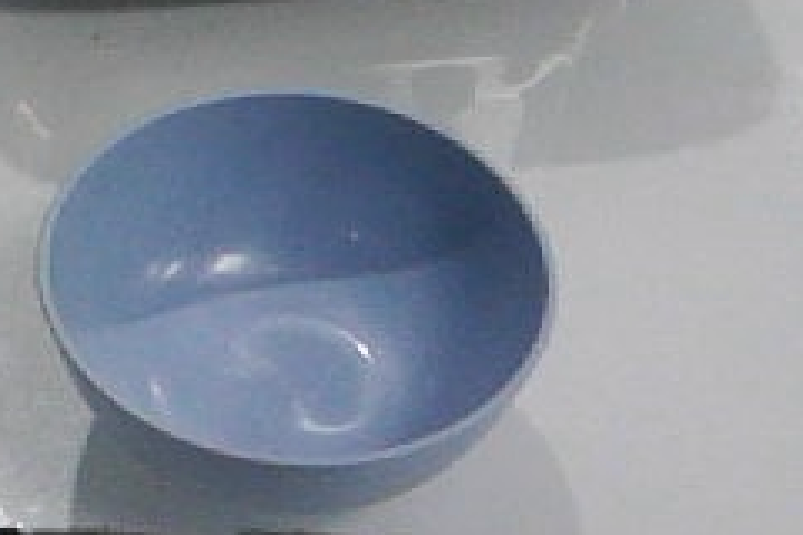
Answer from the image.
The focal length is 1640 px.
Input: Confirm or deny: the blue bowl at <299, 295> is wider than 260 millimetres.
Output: no
